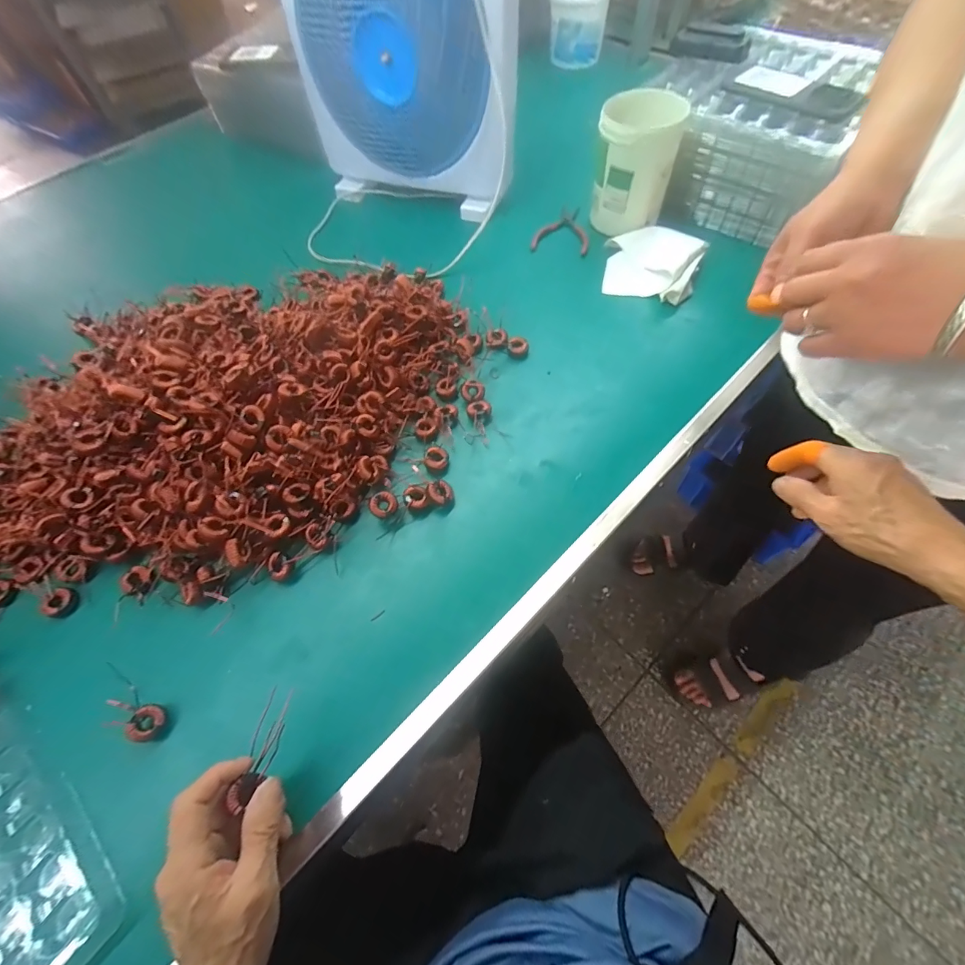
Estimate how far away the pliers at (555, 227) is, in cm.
66.3
